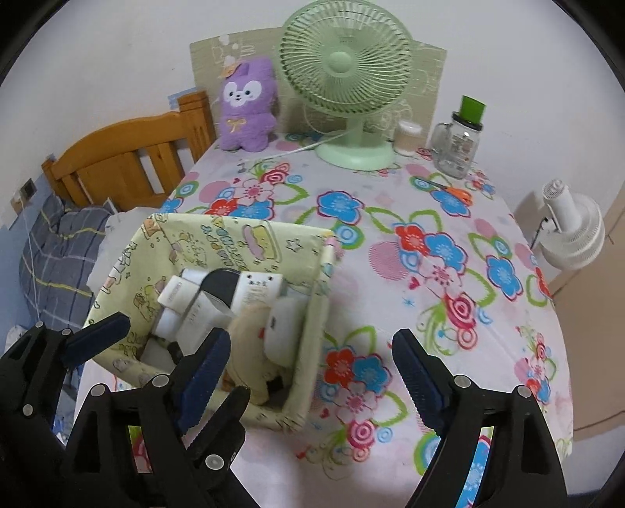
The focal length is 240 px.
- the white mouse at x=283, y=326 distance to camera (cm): 16.4
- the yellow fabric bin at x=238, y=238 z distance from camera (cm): 21.4
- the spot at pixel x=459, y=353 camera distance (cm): 22.3
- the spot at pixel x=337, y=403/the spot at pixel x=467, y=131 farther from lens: spot at pixel x=467, y=131
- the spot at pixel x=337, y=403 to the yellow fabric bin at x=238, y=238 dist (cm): 17.9
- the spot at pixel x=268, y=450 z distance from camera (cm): 17.1
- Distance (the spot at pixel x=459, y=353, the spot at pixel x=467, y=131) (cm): 42.0
